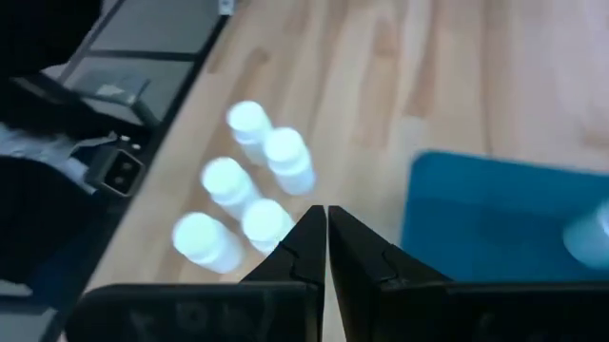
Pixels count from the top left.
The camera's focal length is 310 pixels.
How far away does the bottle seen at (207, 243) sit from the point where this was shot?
Looks like 25.1 cm.
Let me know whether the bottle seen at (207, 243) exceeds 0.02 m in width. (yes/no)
yes
